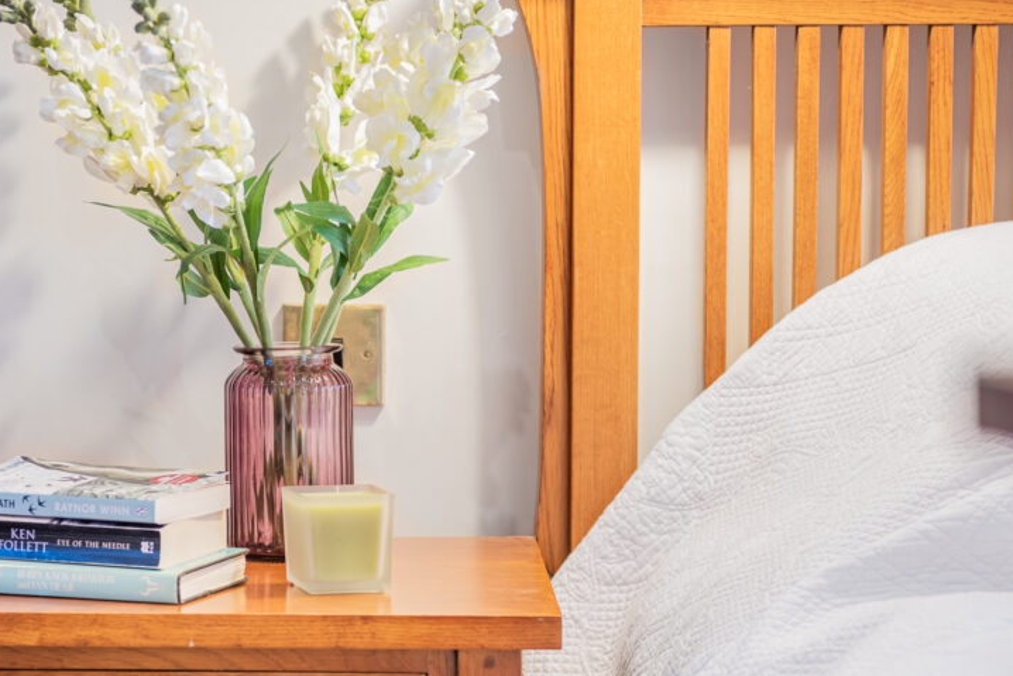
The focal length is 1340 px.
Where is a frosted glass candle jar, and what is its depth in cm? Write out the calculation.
Position in the image: (337, 538)
Opposite edges: (284, 490), (388, 582)
Span in the image = √((388 - 284)² + (582 - 490)²) = 139 px
Physical span ≈ 10.4 cm
Depth = focal length · physical span / span in the image = 1340 · 10.4 / 139 = 100.3 cm
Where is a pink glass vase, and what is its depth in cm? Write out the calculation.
Position in the image: (282, 436)
Opposite edges: (253, 555), (306, 349)
Span in the image = √((306 - 253)² + (555 - 349)²) = 213 px
Physical span ≈ 17.8 cm
Depth = focal length · physical span / span in the image = 1340 · 17.8 / 213 = 112.0 cm
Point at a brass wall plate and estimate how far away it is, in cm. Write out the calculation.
Position in the image: (354, 345)
Opposite edges: (299, 305), (383, 404)
Span in the image = √((383 - 299)² + (404 - 305)²) = 130 px
Physical span ≈ 12.5 cm
Depth = focal length · physical span / span in the image = 1340 · 12.5 / 130 = 128.8 cm
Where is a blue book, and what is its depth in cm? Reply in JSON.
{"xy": [83, 577], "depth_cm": 99.7}
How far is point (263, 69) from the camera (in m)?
1.296
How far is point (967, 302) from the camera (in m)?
1.032
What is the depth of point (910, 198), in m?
1.303
